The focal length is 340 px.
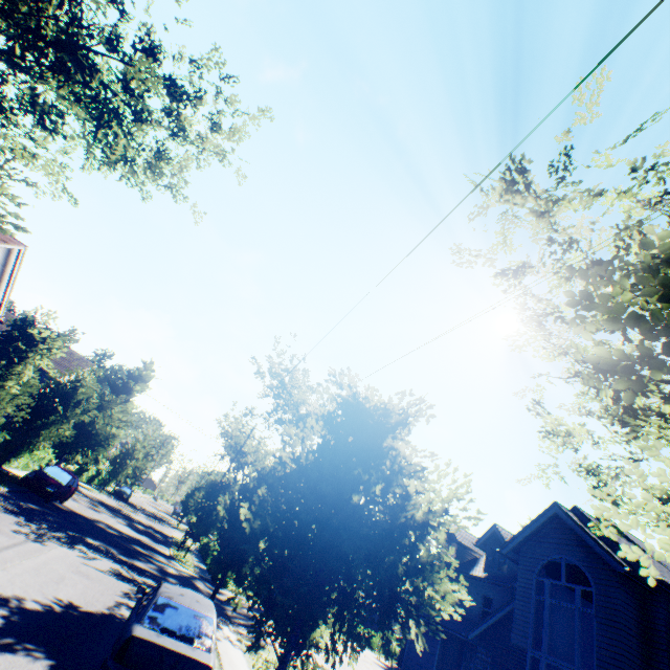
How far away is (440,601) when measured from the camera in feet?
16.5

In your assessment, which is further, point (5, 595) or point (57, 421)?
point (57, 421)

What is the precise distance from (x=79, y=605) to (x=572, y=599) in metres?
19.8

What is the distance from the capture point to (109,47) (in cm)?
1214

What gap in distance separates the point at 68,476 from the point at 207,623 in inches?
744

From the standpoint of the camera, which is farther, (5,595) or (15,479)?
(15,479)

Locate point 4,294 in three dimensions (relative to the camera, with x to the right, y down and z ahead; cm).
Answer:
(-2770, -338, 2809)

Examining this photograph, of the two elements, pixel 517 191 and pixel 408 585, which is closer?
pixel 408 585

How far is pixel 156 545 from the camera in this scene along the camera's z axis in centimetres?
2522

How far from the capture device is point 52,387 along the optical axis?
18.2 m

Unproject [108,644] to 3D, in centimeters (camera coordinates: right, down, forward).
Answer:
(-530, 724, 784)

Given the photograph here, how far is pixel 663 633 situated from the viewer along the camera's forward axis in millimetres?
10773

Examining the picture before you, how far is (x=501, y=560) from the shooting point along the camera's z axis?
22.9 metres

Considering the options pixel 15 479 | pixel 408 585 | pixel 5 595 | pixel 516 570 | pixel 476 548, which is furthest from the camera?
pixel 476 548

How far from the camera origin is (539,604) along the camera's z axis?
14.3 metres

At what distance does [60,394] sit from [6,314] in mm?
43346

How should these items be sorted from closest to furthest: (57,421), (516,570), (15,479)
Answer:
(57,421), (15,479), (516,570)

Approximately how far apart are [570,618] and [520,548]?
3.85 meters

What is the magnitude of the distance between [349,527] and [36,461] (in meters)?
30.3

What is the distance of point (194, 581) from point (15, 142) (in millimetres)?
22732

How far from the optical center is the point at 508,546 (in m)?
15.3

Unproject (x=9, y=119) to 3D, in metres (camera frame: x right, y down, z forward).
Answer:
(-10.64, -7.04, 10.96)

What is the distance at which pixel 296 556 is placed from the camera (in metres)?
6.09
